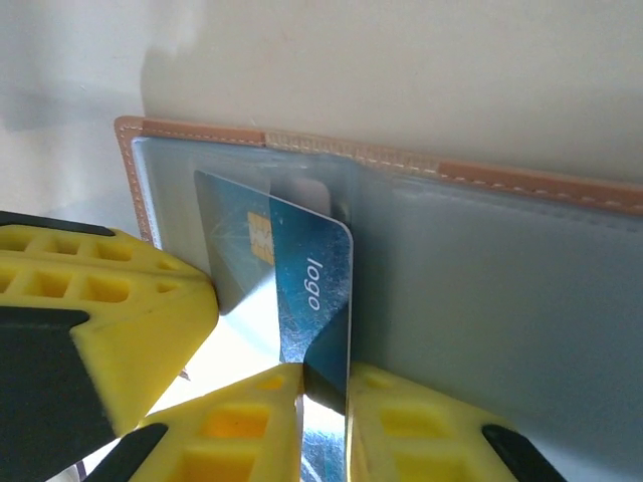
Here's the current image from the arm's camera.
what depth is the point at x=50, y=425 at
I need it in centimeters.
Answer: ~8.7 cm
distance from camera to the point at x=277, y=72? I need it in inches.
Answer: ~3.3 in
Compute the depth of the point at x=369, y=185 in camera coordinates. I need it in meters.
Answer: ~0.077 m
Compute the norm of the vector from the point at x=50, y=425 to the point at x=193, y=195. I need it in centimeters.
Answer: ~6.3 cm
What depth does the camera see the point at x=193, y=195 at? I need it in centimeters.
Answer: ~10.7 cm
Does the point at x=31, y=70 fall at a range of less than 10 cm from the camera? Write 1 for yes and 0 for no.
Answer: 0
